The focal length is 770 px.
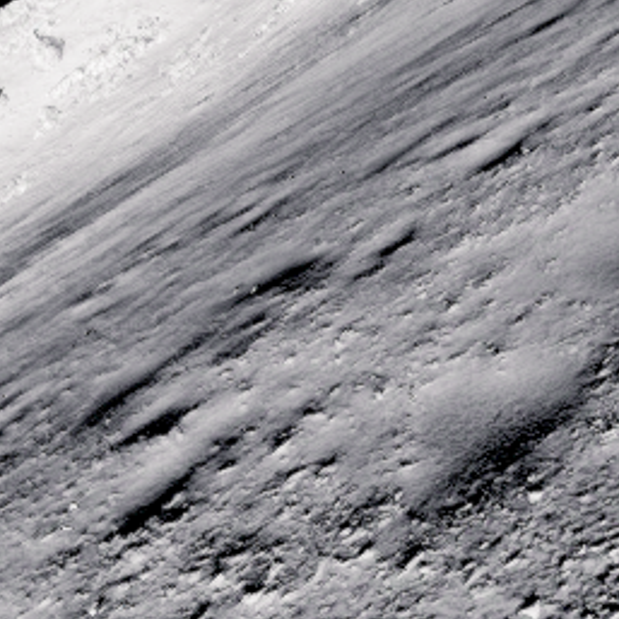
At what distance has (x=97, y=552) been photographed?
451 centimetres

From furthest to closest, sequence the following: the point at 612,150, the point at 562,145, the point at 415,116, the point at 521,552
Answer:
1. the point at 415,116
2. the point at 562,145
3. the point at 612,150
4. the point at 521,552

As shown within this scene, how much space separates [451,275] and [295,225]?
3.69 m

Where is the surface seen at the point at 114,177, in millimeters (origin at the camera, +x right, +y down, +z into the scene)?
(-9043, -6248, 35175)

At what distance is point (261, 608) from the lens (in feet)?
10.9

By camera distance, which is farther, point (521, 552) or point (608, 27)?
point (608, 27)

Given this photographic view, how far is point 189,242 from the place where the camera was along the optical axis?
36.9 ft

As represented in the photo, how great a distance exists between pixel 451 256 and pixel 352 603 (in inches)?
113

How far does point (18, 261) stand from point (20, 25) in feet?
173

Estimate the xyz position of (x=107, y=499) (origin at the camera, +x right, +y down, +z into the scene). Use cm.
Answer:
(-128, 118, 502)

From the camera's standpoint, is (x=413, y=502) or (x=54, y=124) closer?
(x=413, y=502)

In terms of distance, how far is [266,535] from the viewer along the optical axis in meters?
3.75

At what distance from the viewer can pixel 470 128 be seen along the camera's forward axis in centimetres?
798

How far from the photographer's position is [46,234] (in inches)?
1174

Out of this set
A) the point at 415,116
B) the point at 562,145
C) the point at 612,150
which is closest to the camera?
the point at 612,150

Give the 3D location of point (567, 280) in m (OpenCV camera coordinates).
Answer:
(1.41, -0.18, 4.24)

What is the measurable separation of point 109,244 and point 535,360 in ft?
44.1

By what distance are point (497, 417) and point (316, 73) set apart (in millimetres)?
22770

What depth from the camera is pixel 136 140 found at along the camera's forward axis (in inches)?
1647

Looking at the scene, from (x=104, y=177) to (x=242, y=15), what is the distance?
18.7 m

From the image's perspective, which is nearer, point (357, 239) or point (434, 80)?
point (357, 239)

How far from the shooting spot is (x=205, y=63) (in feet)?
152

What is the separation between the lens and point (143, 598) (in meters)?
3.87
